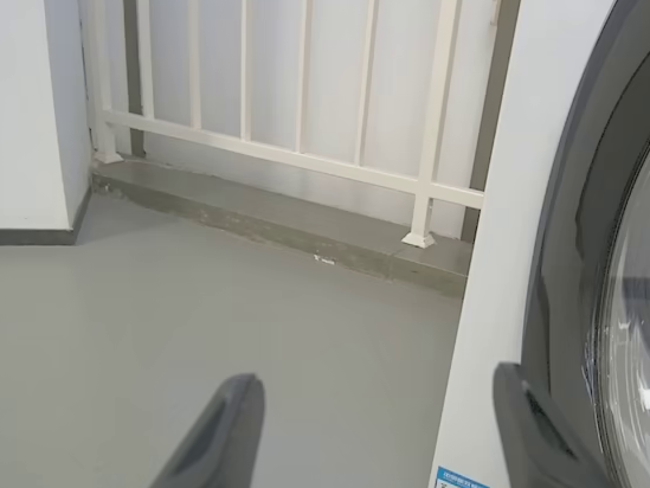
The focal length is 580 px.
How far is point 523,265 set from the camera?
503mm

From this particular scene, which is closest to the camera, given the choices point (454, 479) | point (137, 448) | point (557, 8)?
point (557, 8)

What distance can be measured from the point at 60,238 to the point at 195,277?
348mm

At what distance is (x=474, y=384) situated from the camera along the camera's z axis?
1.869ft

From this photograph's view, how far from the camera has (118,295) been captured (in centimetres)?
118.6

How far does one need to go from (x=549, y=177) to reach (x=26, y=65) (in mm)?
1252

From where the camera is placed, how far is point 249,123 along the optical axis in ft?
4.84

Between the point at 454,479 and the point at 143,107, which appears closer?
the point at 454,479

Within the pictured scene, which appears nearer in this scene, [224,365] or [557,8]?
[557,8]

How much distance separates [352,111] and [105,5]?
72.7cm

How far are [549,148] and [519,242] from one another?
8.7cm

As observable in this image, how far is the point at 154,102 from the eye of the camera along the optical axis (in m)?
1.62

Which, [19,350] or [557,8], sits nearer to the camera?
[557,8]

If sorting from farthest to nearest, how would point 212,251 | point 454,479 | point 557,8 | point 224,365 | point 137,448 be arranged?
point 212,251 > point 224,365 > point 137,448 > point 454,479 > point 557,8

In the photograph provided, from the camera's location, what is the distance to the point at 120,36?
159.9 cm

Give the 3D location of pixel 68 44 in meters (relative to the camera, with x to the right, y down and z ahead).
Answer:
(-0.598, -0.463, 1.453)

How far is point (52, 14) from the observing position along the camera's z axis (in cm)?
136.1

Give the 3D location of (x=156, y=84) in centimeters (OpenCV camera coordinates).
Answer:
(-43.5, -41.1, 159.6)

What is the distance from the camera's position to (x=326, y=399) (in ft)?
3.00

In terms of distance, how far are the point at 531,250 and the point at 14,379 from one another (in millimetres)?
790

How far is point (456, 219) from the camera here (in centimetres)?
133.1

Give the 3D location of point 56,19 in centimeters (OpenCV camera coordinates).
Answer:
(-59.1, -49.3, 137.5)
